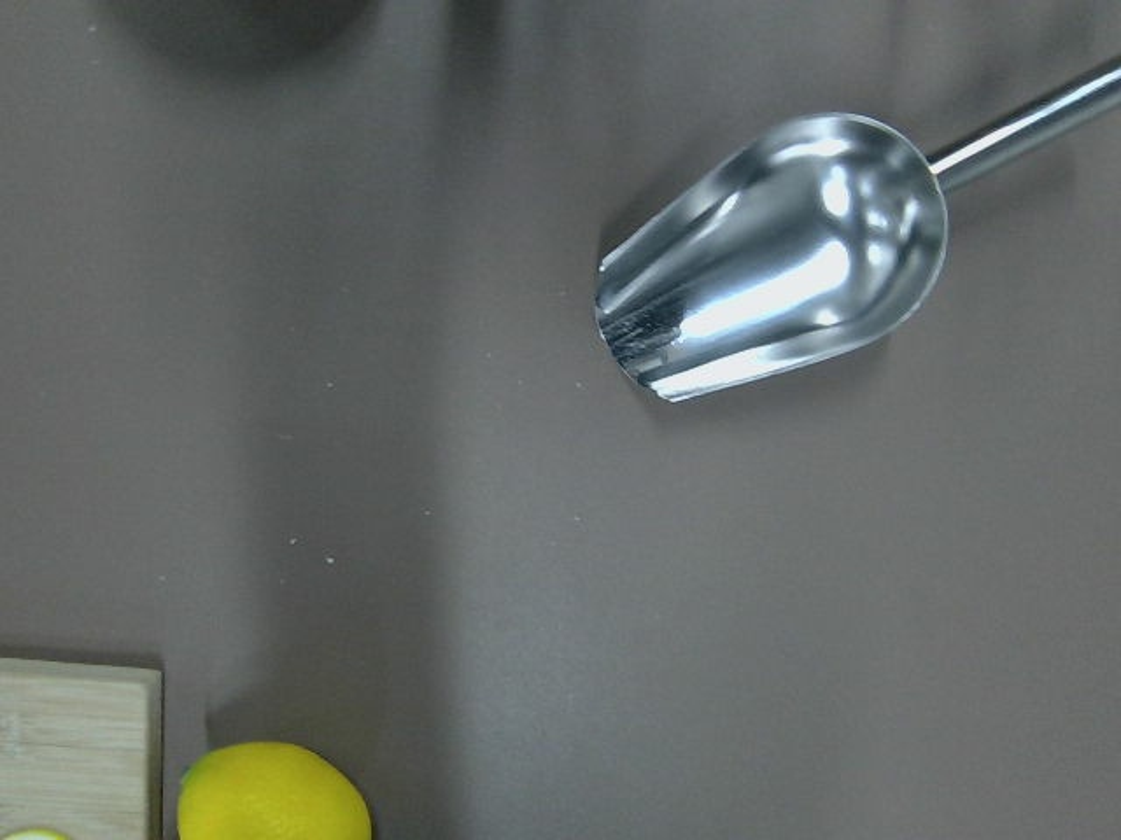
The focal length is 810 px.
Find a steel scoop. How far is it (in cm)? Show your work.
Position in the image: (803, 249)
Endpoints: (804, 117), (926, 292)
Size in the image = sqrt((926 - 804)**2 + (292 - 117)**2) = 213 px
Actual size ~ 8.7 cm
Distance = focal length * actual size / size in the image = 810 * 8.7 / 213 = 33.1 cm
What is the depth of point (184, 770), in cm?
38.6
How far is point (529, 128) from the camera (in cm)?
36.1
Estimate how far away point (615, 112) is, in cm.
36.1
